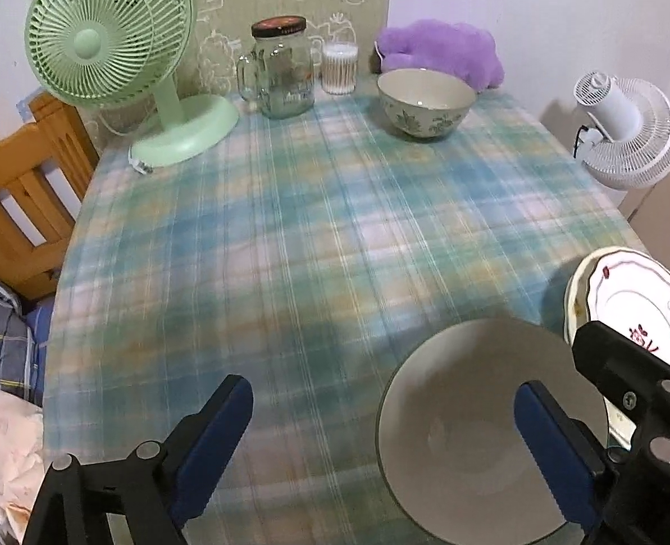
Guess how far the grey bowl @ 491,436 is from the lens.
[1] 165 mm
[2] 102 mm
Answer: 1
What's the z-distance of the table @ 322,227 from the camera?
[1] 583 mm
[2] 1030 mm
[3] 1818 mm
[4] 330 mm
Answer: 4
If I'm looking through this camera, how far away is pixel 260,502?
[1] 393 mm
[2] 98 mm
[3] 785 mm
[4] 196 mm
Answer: 4
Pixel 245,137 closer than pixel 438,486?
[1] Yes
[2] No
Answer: 2
